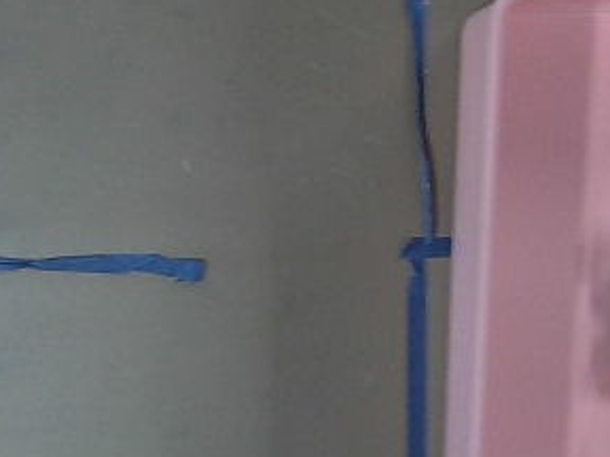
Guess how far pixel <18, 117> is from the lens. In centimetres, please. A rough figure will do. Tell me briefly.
About 45 cm from the camera.
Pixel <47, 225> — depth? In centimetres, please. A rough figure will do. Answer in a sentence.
I'd say 46 cm.
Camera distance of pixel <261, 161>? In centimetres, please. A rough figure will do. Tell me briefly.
About 46 cm.
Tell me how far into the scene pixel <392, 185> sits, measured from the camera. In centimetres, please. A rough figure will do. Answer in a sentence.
Its depth is about 46 cm.
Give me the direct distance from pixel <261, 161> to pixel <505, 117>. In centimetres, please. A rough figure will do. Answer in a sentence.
The distance is about 12 cm.
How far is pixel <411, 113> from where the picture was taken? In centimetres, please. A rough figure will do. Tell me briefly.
Maybe 46 cm.
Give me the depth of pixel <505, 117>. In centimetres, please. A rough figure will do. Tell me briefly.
Close to 46 cm.
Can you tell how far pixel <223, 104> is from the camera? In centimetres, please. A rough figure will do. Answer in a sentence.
It's roughly 45 cm from the lens.
